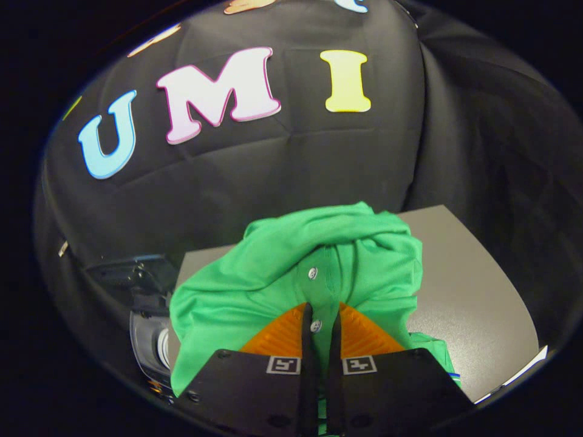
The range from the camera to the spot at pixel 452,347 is 9.0 centimeters.
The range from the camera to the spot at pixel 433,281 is 15.3 centimeters.
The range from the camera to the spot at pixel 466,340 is 8.8 centimeters.
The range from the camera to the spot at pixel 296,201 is 69.3 centimeters.
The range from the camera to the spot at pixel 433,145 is 53.8 centimeters.
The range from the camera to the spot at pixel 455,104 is 37.9 centimeters.
